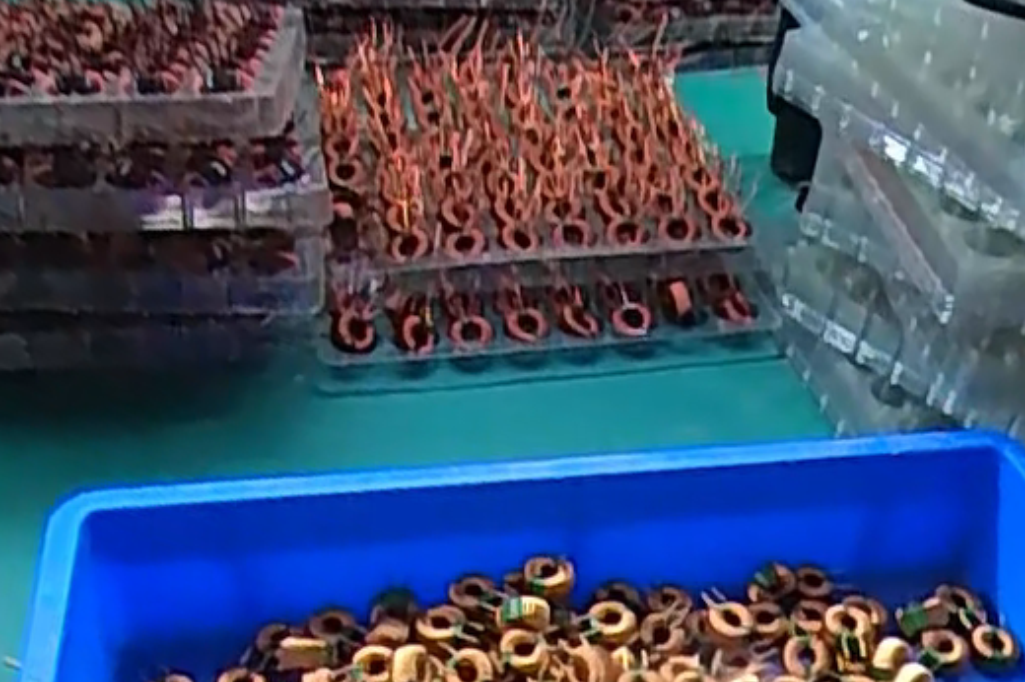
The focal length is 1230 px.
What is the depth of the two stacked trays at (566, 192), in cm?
86.4
